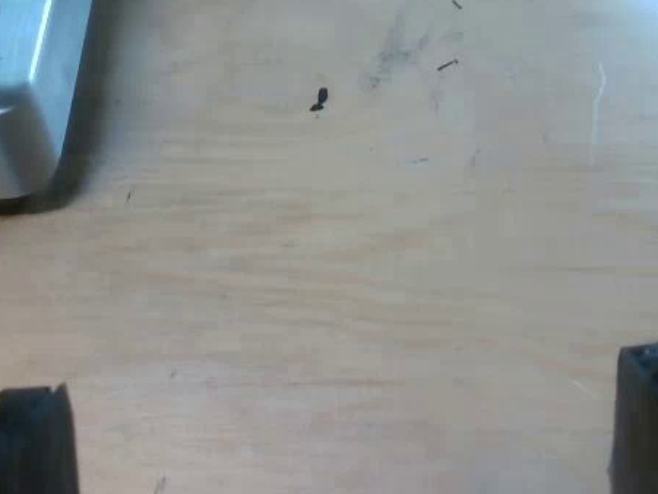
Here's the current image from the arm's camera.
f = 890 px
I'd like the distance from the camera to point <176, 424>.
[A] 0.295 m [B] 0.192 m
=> A
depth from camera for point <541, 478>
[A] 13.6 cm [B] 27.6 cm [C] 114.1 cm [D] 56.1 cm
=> B
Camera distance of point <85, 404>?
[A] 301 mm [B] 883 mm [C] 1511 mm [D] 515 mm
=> A
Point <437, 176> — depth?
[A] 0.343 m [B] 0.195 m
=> A
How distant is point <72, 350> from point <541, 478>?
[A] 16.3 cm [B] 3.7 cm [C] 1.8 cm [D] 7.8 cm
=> A
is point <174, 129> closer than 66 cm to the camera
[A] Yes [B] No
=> A
